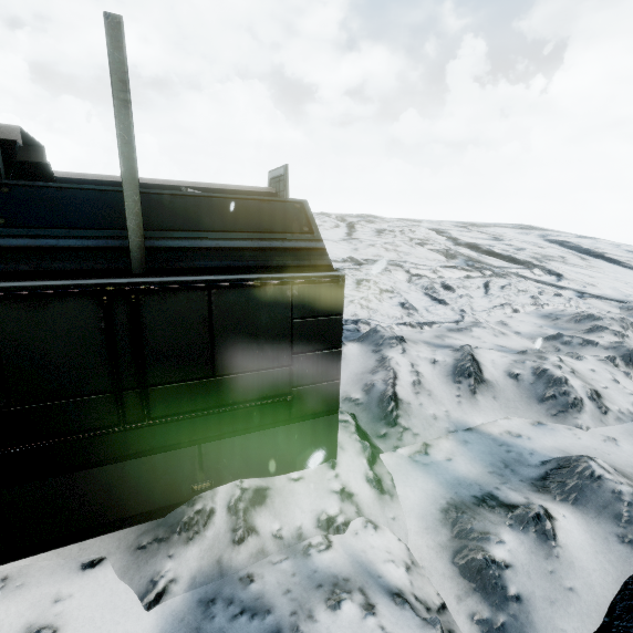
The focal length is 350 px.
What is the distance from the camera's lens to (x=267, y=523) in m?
4.03

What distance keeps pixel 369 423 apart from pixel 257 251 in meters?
3.75

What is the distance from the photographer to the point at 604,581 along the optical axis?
3594 mm

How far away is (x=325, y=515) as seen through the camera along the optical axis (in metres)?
4.16

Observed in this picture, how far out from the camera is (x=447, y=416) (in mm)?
6565

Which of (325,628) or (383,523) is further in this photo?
(383,523)

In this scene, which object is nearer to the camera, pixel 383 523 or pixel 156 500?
pixel 156 500

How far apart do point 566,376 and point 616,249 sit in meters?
34.0

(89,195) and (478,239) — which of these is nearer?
(89,195)

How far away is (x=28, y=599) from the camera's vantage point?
3.33 m

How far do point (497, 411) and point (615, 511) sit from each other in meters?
2.80

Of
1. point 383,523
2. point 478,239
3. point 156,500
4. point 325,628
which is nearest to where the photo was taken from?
point 325,628

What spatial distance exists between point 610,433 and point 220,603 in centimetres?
705

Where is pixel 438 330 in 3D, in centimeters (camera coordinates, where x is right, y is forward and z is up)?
(372, 1074, -43)

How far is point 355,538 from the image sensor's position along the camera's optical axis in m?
4.01

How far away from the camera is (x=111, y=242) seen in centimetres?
370

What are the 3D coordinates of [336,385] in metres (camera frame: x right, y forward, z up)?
(0.27, 4.62, -0.91)

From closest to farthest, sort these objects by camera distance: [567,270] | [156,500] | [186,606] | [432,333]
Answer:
1. [186,606]
2. [156,500]
3. [432,333]
4. [567,270]

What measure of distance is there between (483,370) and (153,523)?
681cm

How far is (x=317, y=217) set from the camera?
3147 cm

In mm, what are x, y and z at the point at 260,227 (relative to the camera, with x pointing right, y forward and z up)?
(-707, 4515, 1125)

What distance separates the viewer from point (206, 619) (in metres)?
3.17

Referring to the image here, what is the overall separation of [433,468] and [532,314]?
10340mm
